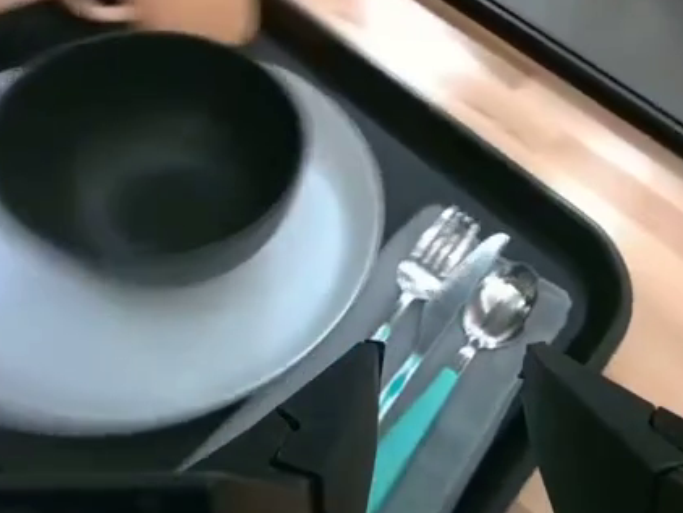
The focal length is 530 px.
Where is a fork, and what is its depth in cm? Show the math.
Position in the image: (445, 241)
Opposite edges: (400, 262), (438, 290)
Apparent size = √((438 - 400)² + (290 - 262)²) = 47 px
True size ≈ 3.0 cm
Distance from the camera = focal length · true size / apparent size = 530 · 3.0 / 47 = 33.8 cm
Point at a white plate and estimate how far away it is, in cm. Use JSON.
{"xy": [62, 353], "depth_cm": 26.7}
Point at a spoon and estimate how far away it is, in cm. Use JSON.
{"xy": [497, 313], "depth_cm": 32.2}
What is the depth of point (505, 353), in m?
0.310
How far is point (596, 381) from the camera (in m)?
0.086
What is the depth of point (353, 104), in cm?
40.2
